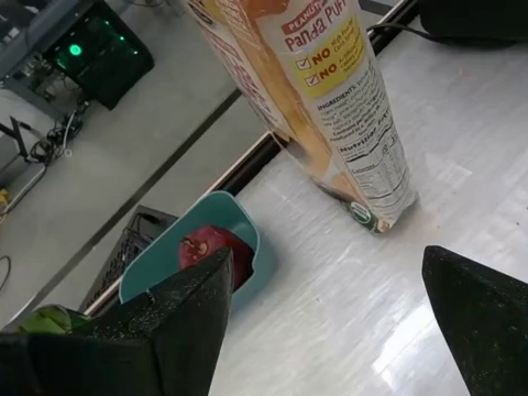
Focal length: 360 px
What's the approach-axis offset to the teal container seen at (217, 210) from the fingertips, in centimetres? about 26.2 centimetres
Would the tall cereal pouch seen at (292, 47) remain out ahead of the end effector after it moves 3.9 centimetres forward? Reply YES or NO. YES
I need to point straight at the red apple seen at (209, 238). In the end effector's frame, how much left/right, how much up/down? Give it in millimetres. left: 90 millimetres; down: 86 millimetres
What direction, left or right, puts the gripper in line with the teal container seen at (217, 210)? left
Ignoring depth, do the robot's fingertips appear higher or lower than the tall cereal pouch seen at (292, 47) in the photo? lower
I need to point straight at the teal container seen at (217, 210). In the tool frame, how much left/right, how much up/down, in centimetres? left: 9.7 centimetres; down: 8.5 centimetres
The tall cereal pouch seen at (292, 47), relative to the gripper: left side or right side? left
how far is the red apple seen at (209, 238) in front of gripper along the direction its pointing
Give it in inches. about 7.7 inches
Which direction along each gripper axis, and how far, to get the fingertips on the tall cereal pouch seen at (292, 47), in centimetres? left: 1.3 centimetres; up: 6.6 centimetres; forward: 7.2 centimetres
